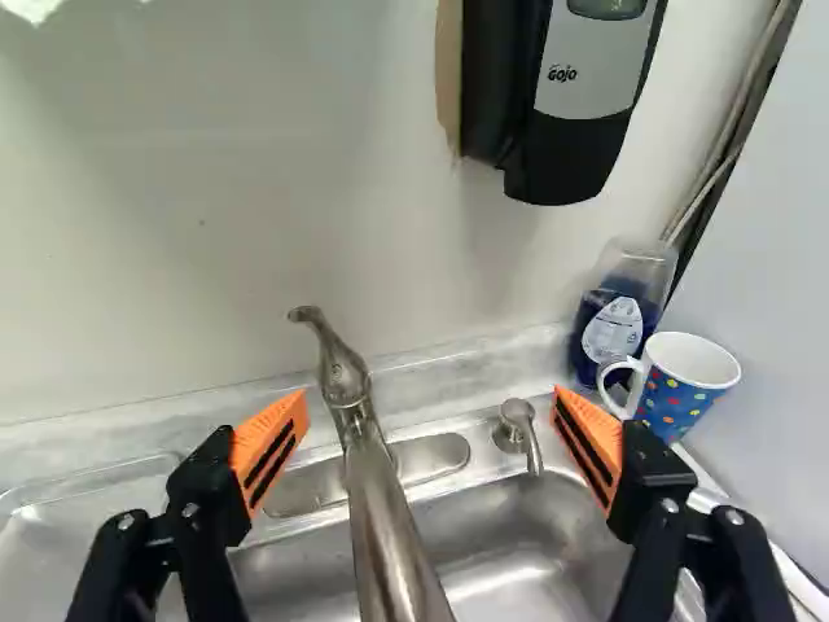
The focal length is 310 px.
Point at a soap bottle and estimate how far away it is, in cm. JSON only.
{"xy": [626, 294], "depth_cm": 36.1}
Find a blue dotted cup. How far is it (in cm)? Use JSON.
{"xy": [683, 372], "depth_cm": 33.3}
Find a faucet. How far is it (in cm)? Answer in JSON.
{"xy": [398, 586], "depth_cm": 14.8}
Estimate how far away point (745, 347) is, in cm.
32.2
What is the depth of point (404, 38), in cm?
23.9
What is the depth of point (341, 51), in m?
0.23
